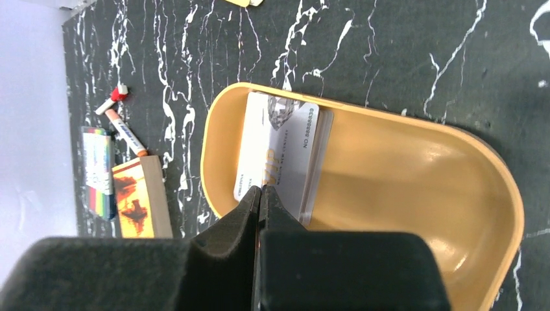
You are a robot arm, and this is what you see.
**Question:** what is distance between pixel (x=421, y=197) and pixel (x=334, y=225)
(1) 12.8 cm
(2) 27.0 cm
(3) 6.1 cm
**Answer:** 3

**Question:** what is distance between pixel (x=459, y=48) and pixel (x=357, y=23)
(1) 6.2 cm
(2) 0.7 cm
(3) 1.4 cm
(4) 2.9 cm
**Answer:** 1

**Question:** what is distance between pixel (x=283, y=63) and pixel (x=155, y=133)
(1) 4.6 cm
(2) 2.2 cm
(3) 21.2 cm
(4) 9.9 cm
**Answer:** 3

